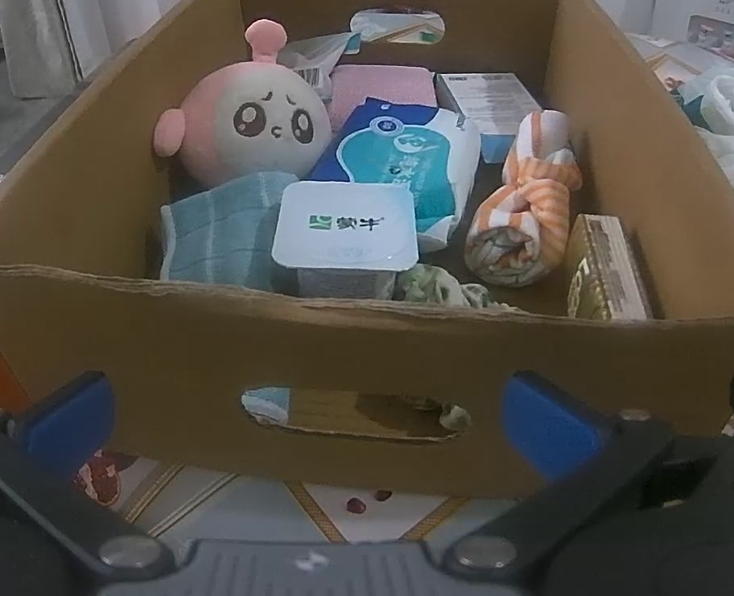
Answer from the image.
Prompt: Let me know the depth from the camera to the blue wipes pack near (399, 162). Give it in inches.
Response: It's about 13.4 inches away.

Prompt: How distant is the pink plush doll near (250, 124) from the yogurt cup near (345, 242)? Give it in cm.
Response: Around 11.3 centimetres.

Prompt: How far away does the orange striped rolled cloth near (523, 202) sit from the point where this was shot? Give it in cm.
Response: Roughly 33.5 centimetres from the viewpoint.

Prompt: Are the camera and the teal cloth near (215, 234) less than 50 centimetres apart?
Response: yep

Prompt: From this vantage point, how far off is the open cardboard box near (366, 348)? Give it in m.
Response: Around 0.177 metres.

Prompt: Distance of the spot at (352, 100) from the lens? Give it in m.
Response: That's 0.431 metres.

